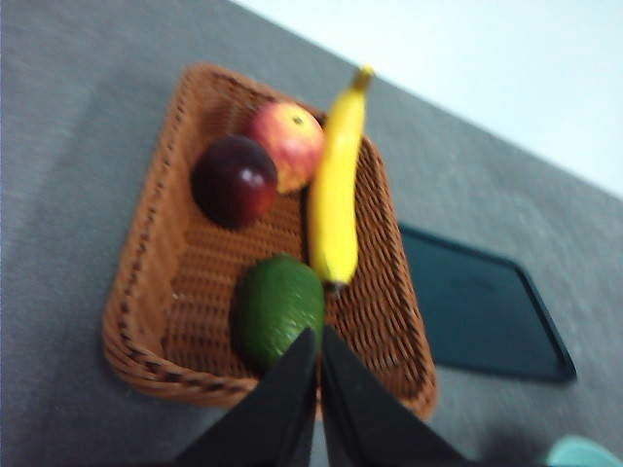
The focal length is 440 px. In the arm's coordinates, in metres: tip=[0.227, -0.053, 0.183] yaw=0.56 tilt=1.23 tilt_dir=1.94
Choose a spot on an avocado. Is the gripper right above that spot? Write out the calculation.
Avocado: at (277, 309)
Where the gripper would land: below the picture
Error right in the picture: about 0.027 m
Error up in the picture: about 0.093 m
Picture right, in the arm's axes = (cos(yaw), sin(yaw)) = (cos(0.56), sin(0.56)) = (0.847, 0.531)
Picture up, in the arm's axes = (-sin(yaw), cos(yaw)) = (-0.531, 0.847)
Move = error right * picture right + error up * picture up = 0.027 * (0.847, 0.531) + 0.093 * (-0.531, 0.847) = (-0.027, 0.093) m
Target = tip + move = (0.227, -0.053) + (-0.027, 0.093) = (0.200, 0.040) m
Distance to move = sqrt((-0.027)^2 + 0.093^2) = 0.097 m
Lined up (within 0.02 m)? 0.097 >= 0.02, so no
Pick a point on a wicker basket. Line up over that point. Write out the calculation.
Wicker basket: at (146, 281)
Where the gripper would land: below the picture
Error right in the picture: about -0.049 m
Error up in the picture: about 0.084 m
Picture right, in the arm's axes = (cos(yaw), sin(yaw)) = (cos(0.56), sin(0.56)) = (0.847, 0.531)
Picture up, in the arm's axes = (-sin(yaw), cos(yaw)) = (-0.531, 0.847)
Move = error right * picture right + error up * picture up = -0.049 * (0.847, 0.531) + 0.084 * (-0.531, 0.847) = (-0.086, 0.045) m
Target = tip + move = (0.227, -0.053) + (-0.086, 0.045) = (0.141, -0.008) m
Distance to move = sqrt((-0.086)^2 + 0.045^2) = 0.097 m
Lined up before moving (within 0.02 m)? 0.097 >= 0.02, so no
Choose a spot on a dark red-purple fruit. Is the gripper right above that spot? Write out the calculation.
Dark red-purple fruit: at (234, 180)
Where the gripper would land: below the picture
Error right in the picture: about -0.018 m
Error up in the picture: about 0.182 m
Picture right, in the arm's axes = (cos(yaw), sin(yaw)) = (cos(0.56), sin(0.56)) = (0.847, 0.531)
Picture up, in the arm's axes = (-sin(yaw), cos(yaw)) = (-0.531, 0.847)
Move = error right * picture right + error up * picture up = -0.018 * (0.847, 0.531) + 0.182 * (-0.531, 0.847) = (-0.112, 0.145) m
Target = tip + move = (0.227, -0.053) + (-0.112, 0.145) = (0.115, 0.092) m
Distance to move = sqrt((-0.112)^2 + 0.145^2) = 0.183 m
Lined up (within 0.02 m)? 0.183 >= 0.02, so no
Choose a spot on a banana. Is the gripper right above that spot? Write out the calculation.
Banana: at (336, 185)
Where the gripper would land: below the picture
Error right in the picture: about 0.069 m
Error up in the picture: about 0.236 m
Picture right, in the arm's axes = (cos(yaw), sin(yaw)) = (cos(0.56), sin(0.56)) = (0.847, 0.531)
Picture up, in the arm's axes = (-sin(yaw), cos(yaw)) = (-0.531, 0.847)
Move = error right * picture right + error up * picture up = 0.069 * (0.847, 0.531) + 0.236 * (-0.531, 0.847) = (-0.067, 0.237) m
Target = tip + move = (0.227, -0.053) + (-0.067, 0.237) = (0.160, 0.184) m
Distance to move = sqrt((-0.067)^2 + 0.237^2) = 0.246 m
Lined up (within 0.02 m)? 0.246 >= 0.02, so no
